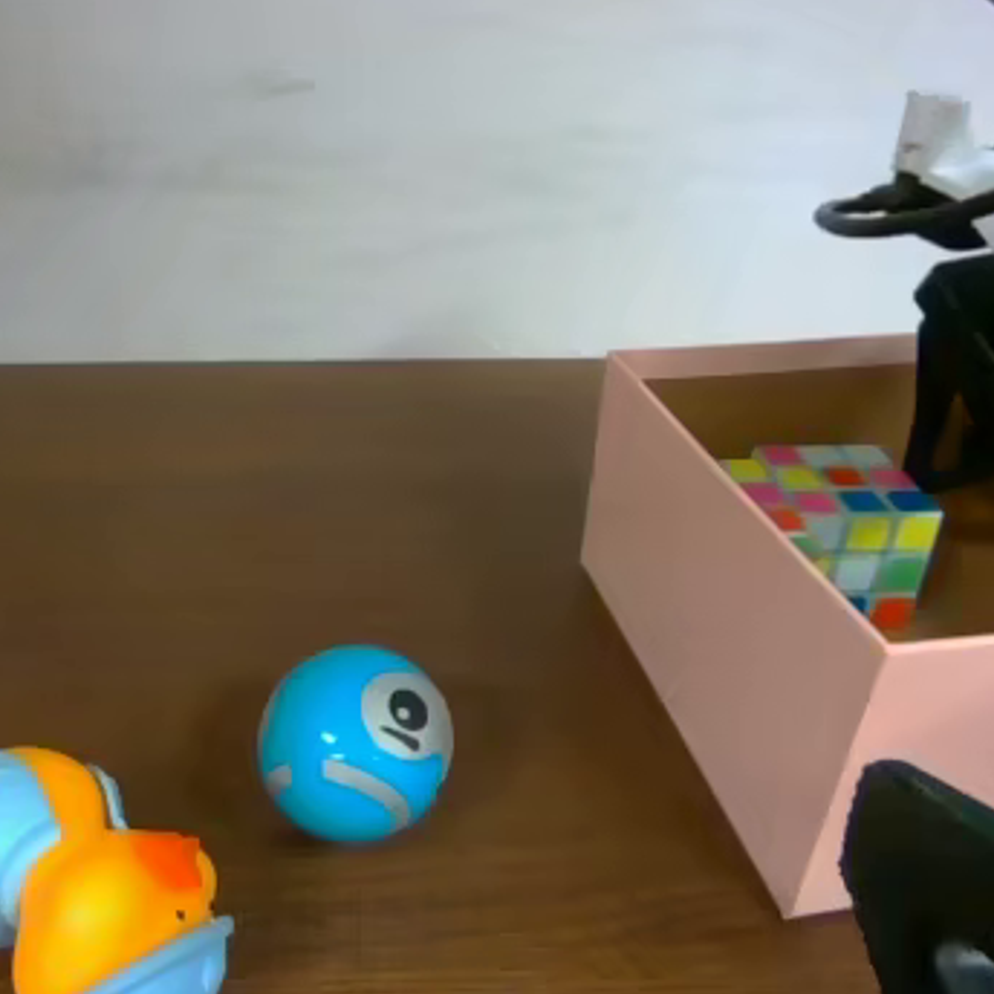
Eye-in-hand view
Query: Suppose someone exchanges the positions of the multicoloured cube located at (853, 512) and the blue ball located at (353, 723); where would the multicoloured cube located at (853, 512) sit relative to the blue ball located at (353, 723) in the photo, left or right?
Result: Left
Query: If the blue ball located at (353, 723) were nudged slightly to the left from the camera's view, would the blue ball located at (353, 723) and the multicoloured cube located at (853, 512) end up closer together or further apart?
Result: Further apart
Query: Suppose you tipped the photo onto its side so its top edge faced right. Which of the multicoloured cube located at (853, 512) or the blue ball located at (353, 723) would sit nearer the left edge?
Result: The blue ball
